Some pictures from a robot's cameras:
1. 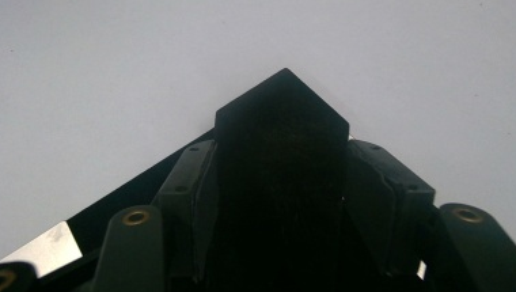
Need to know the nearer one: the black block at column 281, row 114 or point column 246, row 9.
I'd say the black block at column 281, row 114.
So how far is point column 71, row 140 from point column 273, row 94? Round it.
Looks like 11 centimetres.
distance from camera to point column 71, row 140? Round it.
It's roughly 15 centimetres from the lens.
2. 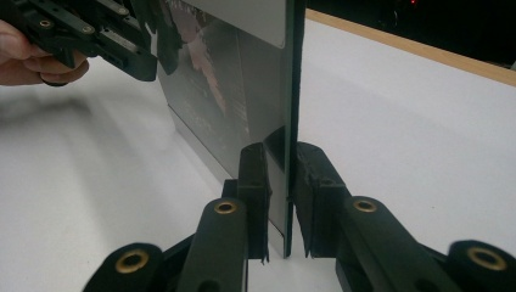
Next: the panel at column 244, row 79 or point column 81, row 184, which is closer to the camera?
Pretty sure it's the panel at column 244, row 79.
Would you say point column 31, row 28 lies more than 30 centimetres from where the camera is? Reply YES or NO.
NO.
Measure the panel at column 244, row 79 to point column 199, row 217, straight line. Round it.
Looks like 12 centimetres.
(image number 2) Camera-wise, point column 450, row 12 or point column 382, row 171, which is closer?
Looks like point column 382, row 171.
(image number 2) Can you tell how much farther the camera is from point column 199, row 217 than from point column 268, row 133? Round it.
9 centimetres behind.
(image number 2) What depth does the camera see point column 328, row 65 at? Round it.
Roughly 34 centimetres.
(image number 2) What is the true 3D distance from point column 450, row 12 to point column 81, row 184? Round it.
The distance is about 169 centimetres.
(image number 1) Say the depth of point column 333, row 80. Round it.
Maybe 18 centimetres.
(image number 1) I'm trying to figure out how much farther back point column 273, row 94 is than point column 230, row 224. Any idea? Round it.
4 centimetres.
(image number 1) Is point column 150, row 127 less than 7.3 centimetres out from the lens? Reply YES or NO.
NO.
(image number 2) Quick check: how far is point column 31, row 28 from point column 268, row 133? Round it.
Roughly 20 centimetres in a straight line.
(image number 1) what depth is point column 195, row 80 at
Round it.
Somewhere near 17 centimetres.
